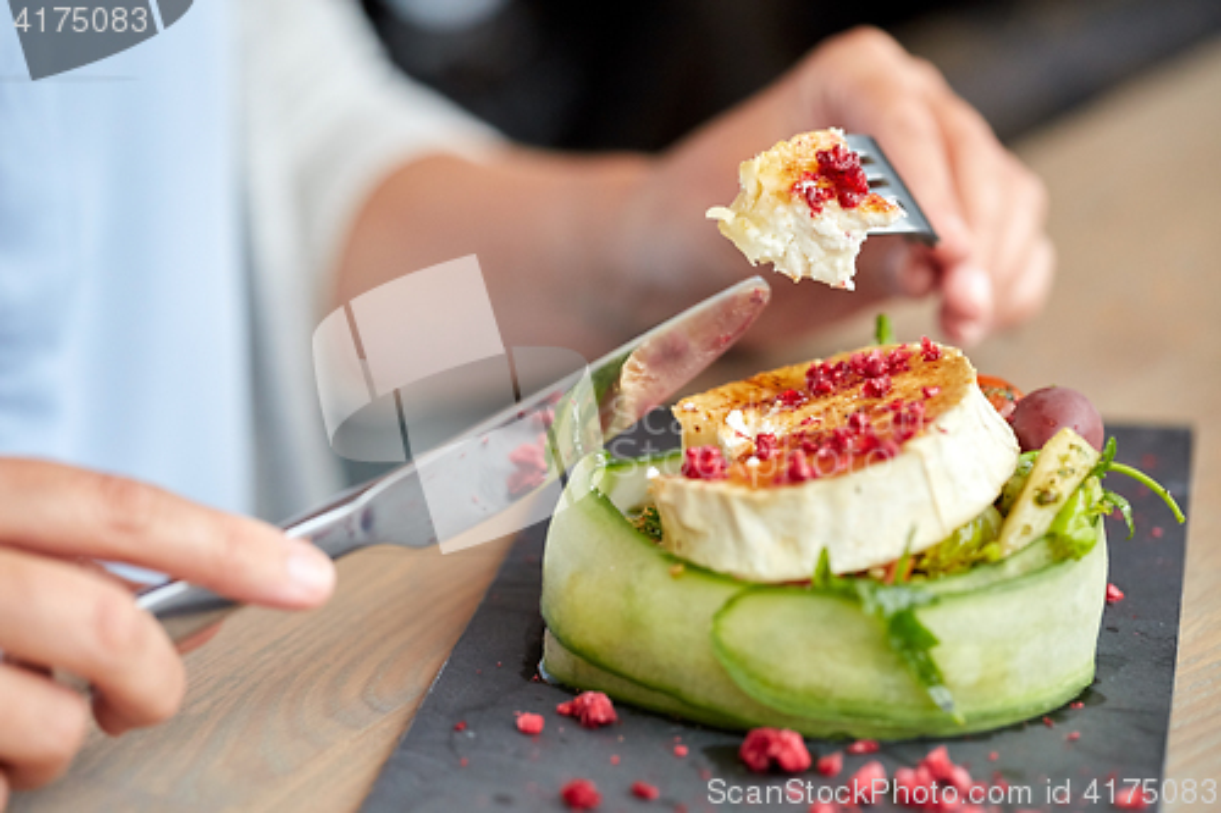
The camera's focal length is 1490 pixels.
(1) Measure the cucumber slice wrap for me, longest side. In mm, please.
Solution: approx. 95 mm
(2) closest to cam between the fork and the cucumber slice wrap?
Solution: the cucumber slice wrap
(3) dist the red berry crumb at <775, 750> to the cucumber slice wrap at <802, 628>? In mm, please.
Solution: approx. 21 mm
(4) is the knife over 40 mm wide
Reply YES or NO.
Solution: NO
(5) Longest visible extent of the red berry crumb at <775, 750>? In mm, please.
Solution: approx. 11 mm
